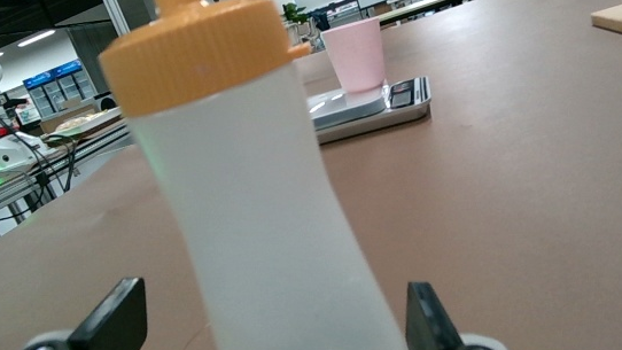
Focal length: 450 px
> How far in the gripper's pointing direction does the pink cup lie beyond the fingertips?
38.9 cm.
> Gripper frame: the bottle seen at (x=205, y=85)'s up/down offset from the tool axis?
Up 7.6 cm.
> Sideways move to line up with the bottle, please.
Left 1.4 cm.
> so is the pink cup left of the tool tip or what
No.
